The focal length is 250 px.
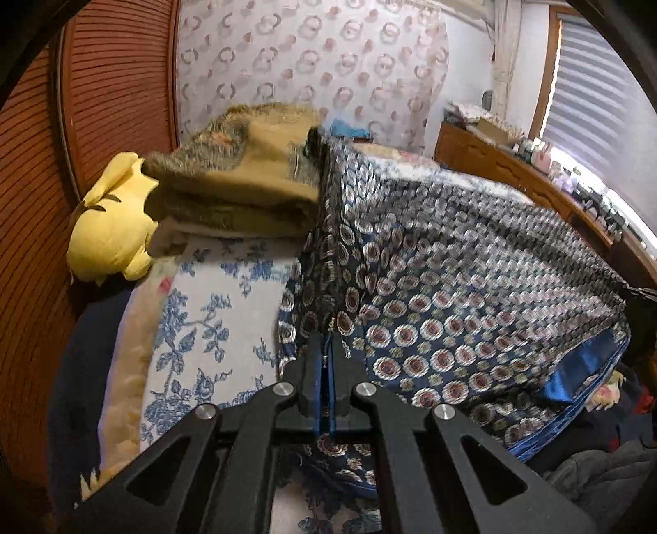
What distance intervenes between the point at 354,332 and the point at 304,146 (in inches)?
8.55

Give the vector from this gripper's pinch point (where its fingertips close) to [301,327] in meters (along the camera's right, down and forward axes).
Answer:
(-0.015, -0.001, 0.023)

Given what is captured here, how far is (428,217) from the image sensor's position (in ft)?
0.885

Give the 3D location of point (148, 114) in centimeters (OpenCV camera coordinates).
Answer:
(-69.9, -61.9, 65.5)

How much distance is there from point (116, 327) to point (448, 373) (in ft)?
1.812

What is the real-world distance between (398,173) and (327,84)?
1.827m

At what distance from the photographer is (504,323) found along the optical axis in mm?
164

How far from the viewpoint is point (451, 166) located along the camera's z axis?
1.938 m

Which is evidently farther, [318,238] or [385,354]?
[318,238]

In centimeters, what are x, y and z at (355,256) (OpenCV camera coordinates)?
(2.1, -1.1, 17.6)

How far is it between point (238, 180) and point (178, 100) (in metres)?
2.167

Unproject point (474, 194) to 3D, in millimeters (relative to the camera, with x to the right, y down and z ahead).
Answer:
(253, -134, 362)

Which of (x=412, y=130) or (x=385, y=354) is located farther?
(x=412, y=130)

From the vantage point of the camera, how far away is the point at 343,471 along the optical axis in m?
0.091

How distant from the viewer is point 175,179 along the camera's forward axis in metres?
0.165

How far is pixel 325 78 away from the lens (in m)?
1.582

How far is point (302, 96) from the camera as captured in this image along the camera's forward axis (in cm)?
166.6

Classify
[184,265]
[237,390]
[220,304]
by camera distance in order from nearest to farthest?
[237,390] < [220,304] < [184,265]

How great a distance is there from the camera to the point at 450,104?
1.703 metres

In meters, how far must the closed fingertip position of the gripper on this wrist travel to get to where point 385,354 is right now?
0.043

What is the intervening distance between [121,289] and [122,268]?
0.053 m

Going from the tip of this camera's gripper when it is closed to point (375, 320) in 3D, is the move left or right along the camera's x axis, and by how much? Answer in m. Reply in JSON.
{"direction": "right", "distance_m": 0.034}

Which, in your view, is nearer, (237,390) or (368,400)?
(368,400)

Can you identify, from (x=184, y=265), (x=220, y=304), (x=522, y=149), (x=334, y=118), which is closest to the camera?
(x=220, y=304)

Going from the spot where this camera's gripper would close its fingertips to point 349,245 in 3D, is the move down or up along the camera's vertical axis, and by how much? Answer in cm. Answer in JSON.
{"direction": "up", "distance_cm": 5.3}

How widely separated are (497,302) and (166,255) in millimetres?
332

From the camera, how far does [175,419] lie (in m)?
0.105
